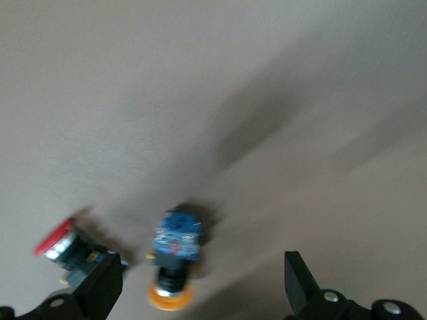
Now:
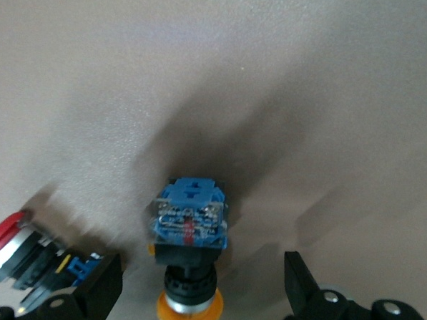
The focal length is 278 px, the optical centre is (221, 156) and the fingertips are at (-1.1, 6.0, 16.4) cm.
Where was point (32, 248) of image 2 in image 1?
[75, 244]
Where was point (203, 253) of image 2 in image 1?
[183, 262]
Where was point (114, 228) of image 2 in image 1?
[128, 237]
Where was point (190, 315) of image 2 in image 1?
[172, 298]
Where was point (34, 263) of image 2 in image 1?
[76, 254]
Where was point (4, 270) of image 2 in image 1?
[59, 257]
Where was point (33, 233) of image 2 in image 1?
[76, 234]
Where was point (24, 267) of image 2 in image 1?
[70, 256]
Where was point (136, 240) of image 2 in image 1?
[141, 247]
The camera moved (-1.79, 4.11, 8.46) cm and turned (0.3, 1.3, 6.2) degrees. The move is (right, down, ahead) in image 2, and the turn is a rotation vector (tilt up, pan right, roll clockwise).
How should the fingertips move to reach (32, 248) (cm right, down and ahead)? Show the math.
Match in image 1: (75, 244)
Lens distortion: small
Without the rotation = (75, 244) rotated by (-0.3, -1.3, -6.2) degrees = (77, 262)
Parallax in x = 77 − 32 = 45 px
Pixels from centre = 77 − 221 = -144 px
Depth = (focal length × move right − pixels from centre × move ahead) / parallax = (278 × (-1.79) − (-144) × 8.46) / 45 = (-497.62 − (-1218.24)) / 45 = 720.62 / 45 = 16.0 cm
Right of the camera ≈ -11.0 cm
Down from the camera ≈ 5.4 cm
From the fingertips = (right, down, depth) − fingertips = (-11.0, 5.4, 16.0) − (-1.1, 6.0, 16.4) = (-9.9, -0.6, -0.4) cm
Between the fingers? no
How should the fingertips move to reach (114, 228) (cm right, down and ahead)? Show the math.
Match in image 1: (128, 237)
Lens distortion: small
Without the rotation = (128, 237) rotated by (-0.3, -1.3, -6.2) degrees = (130, 249)
Parallax in y = 249 − 228 = 21 px
Pixels from centre = 249 − 156 = 93 px
Depth = (focal length × move down − pixels from centre × move ahead) / parallax = (278 × 4.11 − 93 × 8.46) / 21 = (1142.58 − 786.78) / 21 = 355.8 / 21 = 16.9 cm
Right of the camera = (x − centre x) × depth / focal length = (114 − 221) × 16.9 / 278 = -6.5 cm
Down from the camera = (y − centre y) × depth / focal length = (228 − 156) × 16.9 / 278 = 4.4 cm
From the fingertips = (right, down, depth) − fingertips = (-6.5, 4.4, 16.9) − (-1.1, 6.0, 16.4) = (-5.4, -1.6, 0.5) cm
Between the fingers? no
